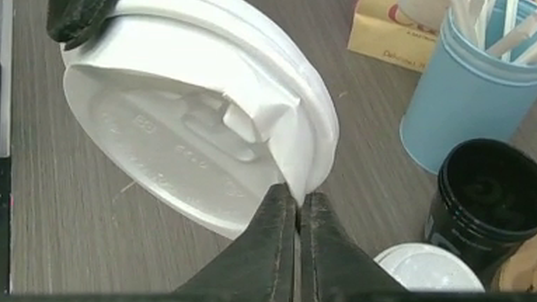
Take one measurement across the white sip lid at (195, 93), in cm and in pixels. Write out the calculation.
True size ≈ 6.0 cm
Endpoints: (113, 12), (302, 198)
Size in pixels = √((302 - 113)² + (198 - 12)²) = 265 px
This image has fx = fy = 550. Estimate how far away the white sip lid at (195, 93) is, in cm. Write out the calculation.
Distance from the camera = focal length × true size / size in pixels = 550 × 6.0 / 265 = 12.5 cm
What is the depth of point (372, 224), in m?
0.504
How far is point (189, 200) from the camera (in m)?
0.173
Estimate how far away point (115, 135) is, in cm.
15.7
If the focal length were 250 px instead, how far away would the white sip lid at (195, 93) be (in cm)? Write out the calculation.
Distance from the camera = focal length × true size / size in pixels = 250 × 6.0 / 265 = 5.7 cm
